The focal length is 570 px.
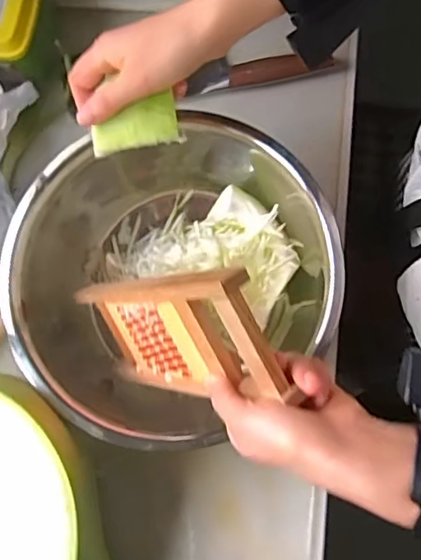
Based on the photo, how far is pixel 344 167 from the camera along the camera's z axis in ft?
2.067

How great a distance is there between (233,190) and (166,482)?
0.306 m

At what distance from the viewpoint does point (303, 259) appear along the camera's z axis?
0.577 meters

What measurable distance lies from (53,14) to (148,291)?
17.53 inches

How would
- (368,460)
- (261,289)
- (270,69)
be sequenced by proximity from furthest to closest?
(270,69) → (261,289) → (368,460)

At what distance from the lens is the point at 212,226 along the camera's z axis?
22.00 inches

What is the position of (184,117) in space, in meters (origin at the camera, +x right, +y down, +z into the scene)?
(-0.024, -0.151, 0.516)

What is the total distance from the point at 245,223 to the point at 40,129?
0.905 ft

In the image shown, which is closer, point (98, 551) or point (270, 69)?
point (98, 551)

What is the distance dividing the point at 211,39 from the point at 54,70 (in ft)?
1.057

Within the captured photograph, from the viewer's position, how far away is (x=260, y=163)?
0.566 metres

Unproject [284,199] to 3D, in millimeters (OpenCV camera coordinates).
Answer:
(75, -82, 568)

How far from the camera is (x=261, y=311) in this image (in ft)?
1.755

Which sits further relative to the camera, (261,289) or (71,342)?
(71,342)

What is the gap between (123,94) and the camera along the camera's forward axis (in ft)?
1.334

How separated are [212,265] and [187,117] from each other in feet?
0.455

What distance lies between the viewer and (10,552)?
0.486 m

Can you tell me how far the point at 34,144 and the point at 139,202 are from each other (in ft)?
0.483

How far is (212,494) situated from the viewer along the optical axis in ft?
1.951

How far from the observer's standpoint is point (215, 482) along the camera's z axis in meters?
0.597

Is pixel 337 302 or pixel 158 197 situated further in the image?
pixel 158 197

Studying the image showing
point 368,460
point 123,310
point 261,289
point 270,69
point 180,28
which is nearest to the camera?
point 368,460

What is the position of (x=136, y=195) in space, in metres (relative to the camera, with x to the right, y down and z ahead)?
(-0.080, -0.092, 0.617)
